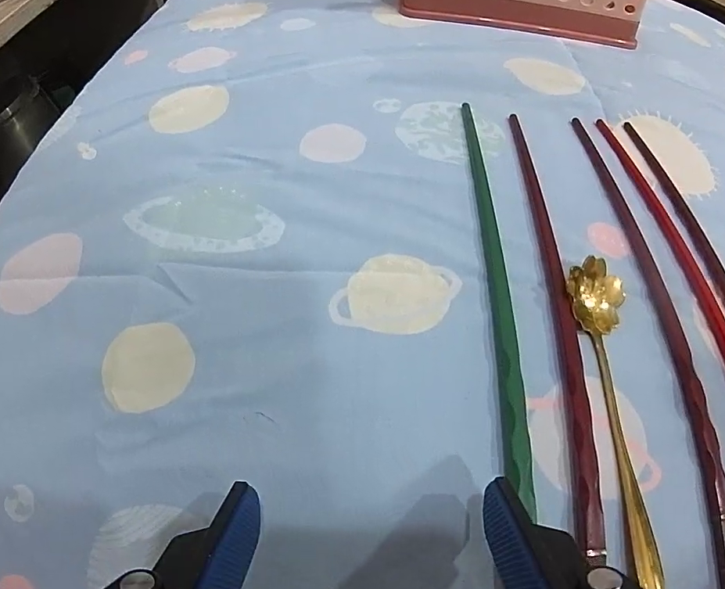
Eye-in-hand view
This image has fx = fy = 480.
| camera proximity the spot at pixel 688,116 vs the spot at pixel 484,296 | The spot at pixel 484,296 |
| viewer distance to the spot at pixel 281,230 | 18.2 cm |
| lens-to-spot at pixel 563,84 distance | 24.9 cm |
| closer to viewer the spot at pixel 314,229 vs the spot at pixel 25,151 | The spot at pixel 314,229 |
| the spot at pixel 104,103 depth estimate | 25.2 cm |
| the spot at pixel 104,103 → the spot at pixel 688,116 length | 36.2 cm |
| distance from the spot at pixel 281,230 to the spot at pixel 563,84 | 19.2 cm |
